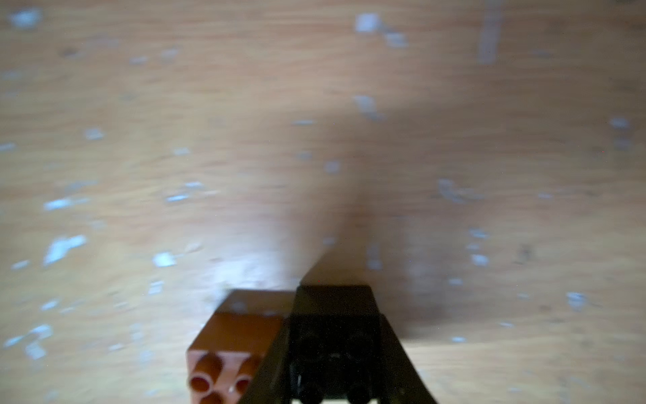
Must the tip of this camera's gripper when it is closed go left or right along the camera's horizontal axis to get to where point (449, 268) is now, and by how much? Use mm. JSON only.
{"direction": "right", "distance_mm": 51}

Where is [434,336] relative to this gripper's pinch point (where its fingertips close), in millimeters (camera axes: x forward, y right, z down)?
(6, 48, 6)

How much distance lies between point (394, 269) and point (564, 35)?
97mm

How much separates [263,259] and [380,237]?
1.94 inches

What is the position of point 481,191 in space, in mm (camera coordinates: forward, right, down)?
(88, 61, -3)

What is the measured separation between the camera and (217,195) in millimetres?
90

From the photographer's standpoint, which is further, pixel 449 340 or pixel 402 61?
pixel 449 340

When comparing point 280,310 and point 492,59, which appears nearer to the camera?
point 492,59

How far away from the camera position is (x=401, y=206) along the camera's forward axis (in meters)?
0.090

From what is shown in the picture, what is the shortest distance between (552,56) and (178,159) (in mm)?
140

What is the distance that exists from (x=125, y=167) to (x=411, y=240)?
0.117 meters

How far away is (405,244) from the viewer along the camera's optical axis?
0.093 meters

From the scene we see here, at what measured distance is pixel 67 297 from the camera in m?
0.101

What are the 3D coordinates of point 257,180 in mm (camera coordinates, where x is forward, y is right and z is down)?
(89, -27, -7)

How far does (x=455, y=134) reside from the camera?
0.276ft

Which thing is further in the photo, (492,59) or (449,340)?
(449,340)

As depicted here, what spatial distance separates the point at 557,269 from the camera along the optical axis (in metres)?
0.094

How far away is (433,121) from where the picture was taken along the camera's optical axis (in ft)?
0.273

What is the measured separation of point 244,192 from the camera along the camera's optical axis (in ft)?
0.294

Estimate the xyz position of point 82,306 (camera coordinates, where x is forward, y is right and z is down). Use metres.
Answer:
(0.101, -0.109, 0.044)

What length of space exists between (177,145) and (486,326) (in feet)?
0.482

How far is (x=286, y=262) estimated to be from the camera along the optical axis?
9.5 cm

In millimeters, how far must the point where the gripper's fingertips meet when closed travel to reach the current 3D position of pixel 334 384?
22

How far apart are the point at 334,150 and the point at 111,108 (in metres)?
0.085

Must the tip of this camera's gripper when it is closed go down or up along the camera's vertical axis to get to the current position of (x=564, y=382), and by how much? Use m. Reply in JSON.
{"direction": "down", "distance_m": 0.029}
